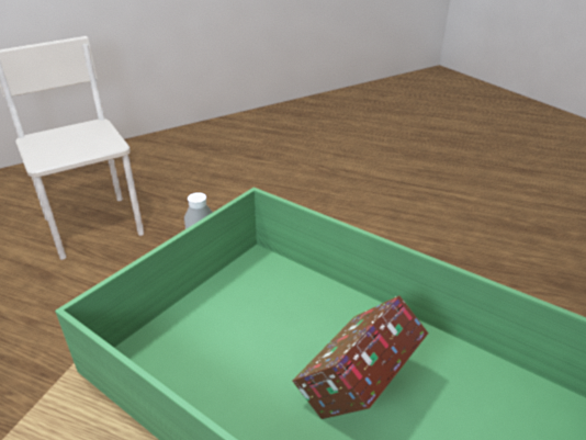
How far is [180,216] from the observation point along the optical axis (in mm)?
2690

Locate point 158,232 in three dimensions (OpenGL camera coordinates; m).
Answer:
(-0.669, -0.062, -2.574)

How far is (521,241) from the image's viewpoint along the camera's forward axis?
2512 mm

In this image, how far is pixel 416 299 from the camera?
2.644 ft

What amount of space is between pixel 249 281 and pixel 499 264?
1.768 m

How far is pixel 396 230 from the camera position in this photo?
258.5cm

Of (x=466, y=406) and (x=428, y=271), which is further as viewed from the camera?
(x=428, y=271)

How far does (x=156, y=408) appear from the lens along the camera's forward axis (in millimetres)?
594

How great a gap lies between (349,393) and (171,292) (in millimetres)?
356

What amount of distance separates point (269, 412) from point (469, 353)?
302 mm

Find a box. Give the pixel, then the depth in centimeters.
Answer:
(361,360), 61.9 centimeters

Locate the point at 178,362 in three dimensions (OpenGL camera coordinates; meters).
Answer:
(-0.167, -0.207, -0.743)

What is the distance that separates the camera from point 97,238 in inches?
99.43

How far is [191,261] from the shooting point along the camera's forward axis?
847 millimetres

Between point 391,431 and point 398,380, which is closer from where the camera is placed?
point 391,431

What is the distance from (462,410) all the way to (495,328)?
12.8 cm

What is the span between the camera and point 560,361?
27.68 inches
